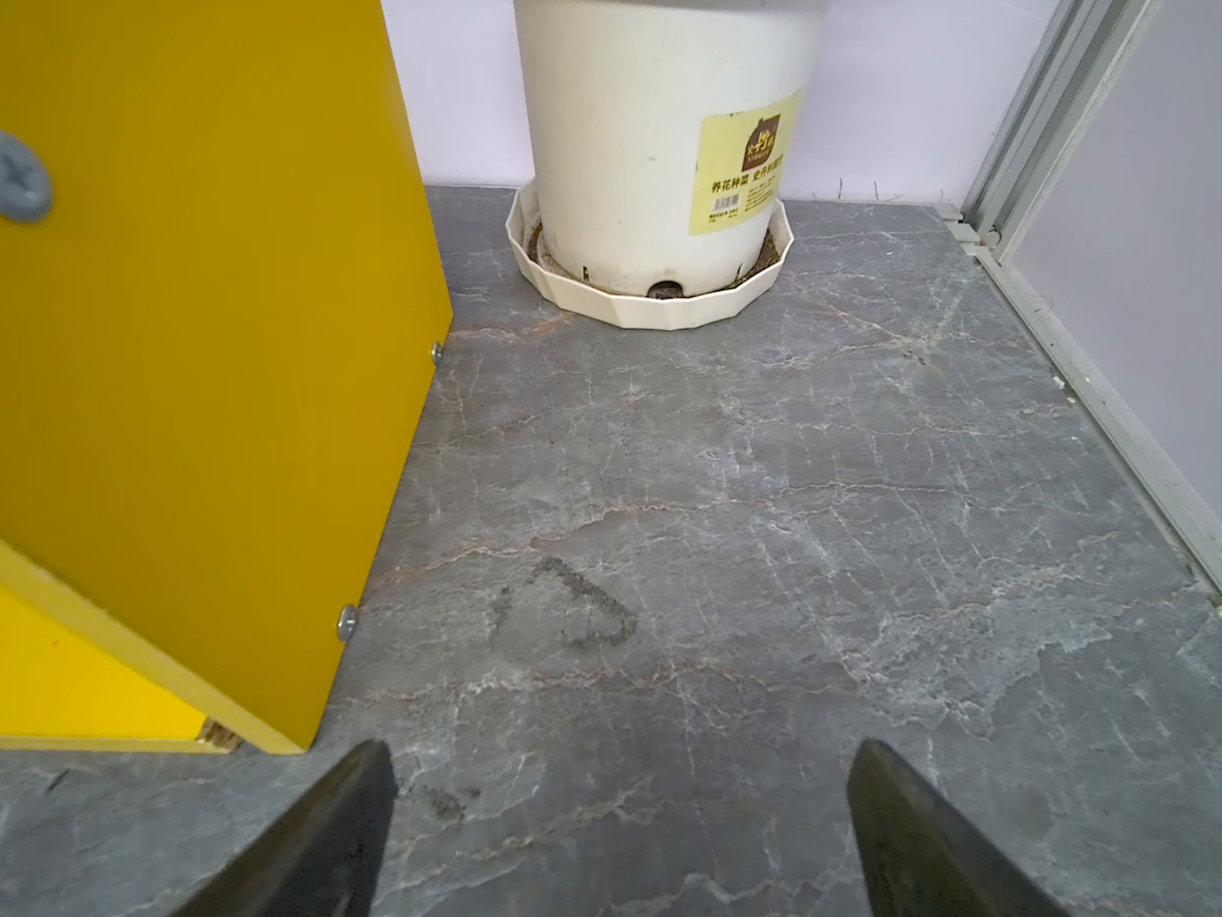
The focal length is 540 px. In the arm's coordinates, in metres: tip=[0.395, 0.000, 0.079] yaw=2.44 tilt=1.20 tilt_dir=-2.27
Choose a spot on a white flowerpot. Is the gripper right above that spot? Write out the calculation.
White flowerpot: at (657, 141)
Spot straight below the gripper: (613, 847)
Error right in the picture ≈ 0.018 m
Error up in the picture ≈ 0.225 m
Picture right, in the arm's axes = (cos(yaw), sin(yaw)) = (cos(2.44), sin(2.44)) = (-0.764, 0.645)
Picture up, in the arm's axes = (-sin(yaw), cos(yaw)) = (-0.645, -0.764)
Move = error right * picture right + error up * picture up = 0.018 * (-0.764, 0.645) + 0.225 * (-0.645, -0.764) = (-0.159, -0.160) m
Goal = tip + move = (0.395, 0.000) + (-0.159, -0.160) = (0.236, -0.160) m
Length of the move = sqrt((-0.159)^2 + (-0.160)^2) = 0.226 m
Lined up (within 0.02 m)? 0.226 >= 0.02, so no
